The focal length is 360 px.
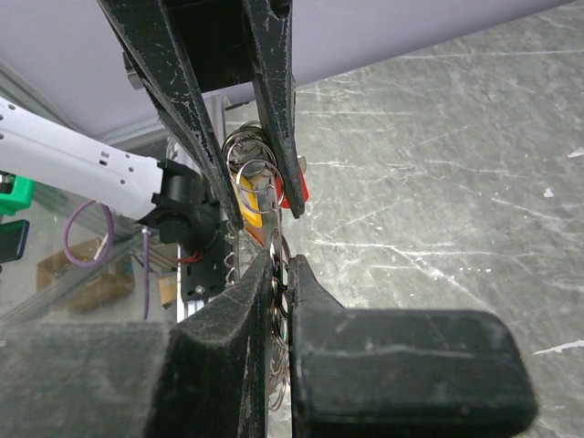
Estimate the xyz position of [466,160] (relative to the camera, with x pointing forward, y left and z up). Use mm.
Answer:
(514, -242, 81)

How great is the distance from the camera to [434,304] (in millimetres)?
440

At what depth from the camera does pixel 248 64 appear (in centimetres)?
17.6

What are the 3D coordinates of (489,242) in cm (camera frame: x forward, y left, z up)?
(45.6, -24.4, -3.3)

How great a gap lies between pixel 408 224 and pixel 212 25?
40.0cm

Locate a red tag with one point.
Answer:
(306, 193)

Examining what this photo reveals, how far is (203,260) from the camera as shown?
1.747ft

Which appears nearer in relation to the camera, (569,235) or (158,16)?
(158,16)

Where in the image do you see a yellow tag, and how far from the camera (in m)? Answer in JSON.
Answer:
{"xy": [252, 209], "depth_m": 0.159}

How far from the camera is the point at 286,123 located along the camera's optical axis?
140 millimetres

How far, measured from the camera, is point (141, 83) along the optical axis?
174 millimetres

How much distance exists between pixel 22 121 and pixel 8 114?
0.036ft

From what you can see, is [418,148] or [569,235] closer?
[569,235]

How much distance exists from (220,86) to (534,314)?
1.394 ft

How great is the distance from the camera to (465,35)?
24.49 inches

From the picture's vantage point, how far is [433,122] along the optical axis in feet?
1.823

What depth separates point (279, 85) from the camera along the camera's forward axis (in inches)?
5.29

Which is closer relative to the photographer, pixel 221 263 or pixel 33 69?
pixel 221 263

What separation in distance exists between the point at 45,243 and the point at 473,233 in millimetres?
709
